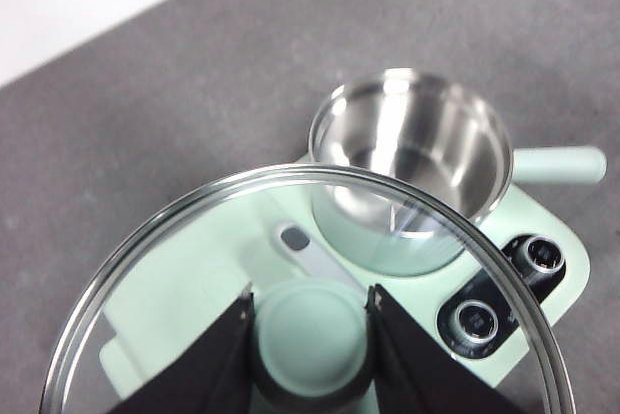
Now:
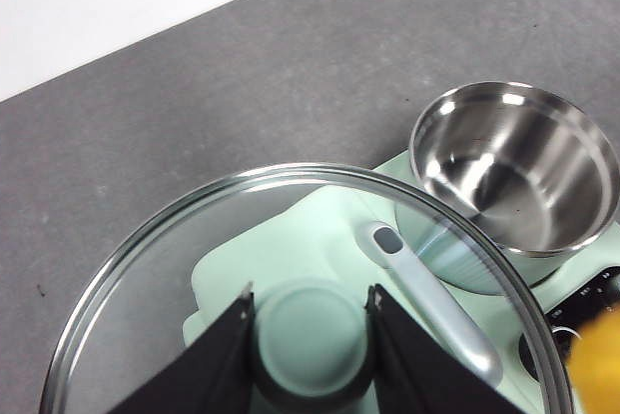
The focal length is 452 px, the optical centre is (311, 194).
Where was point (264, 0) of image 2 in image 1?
[171, 10]
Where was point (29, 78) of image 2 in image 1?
out of view
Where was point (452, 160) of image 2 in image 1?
[358, 151]
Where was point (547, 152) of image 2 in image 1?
[443, 131]
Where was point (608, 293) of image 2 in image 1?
[518, 261]
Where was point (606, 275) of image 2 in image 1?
[516, 243]
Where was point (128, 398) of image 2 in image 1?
on the gripper
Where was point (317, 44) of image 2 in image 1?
[229, 48]
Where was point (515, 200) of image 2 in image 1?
[425, 181]
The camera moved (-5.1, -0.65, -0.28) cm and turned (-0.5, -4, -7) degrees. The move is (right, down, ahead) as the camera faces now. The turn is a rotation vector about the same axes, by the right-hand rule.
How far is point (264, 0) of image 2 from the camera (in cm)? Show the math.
Match in image 1: (171, 10)
Lens distortion: small
With the camera's turn undone = (171, 10) rotated by (0.5, 4, 7) degrees = (228, -5)
Parallax in x = 228 - 264 = -36 px
Pixels from centre = 228 - 311 = -83 px
Depth = (focal length * move right - pixels from centre * move ahead) / parallax = (452 * (-5.1) - (-83) * (-0.28)) / (-36) = (-2305.2 - 23.24) / (-36) = -2328.44 / (-36) = 64.7 cm
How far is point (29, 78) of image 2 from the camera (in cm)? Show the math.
Match in image 1: out of view, so can't triangulate
Depth by eye ≈ 57.8 cm
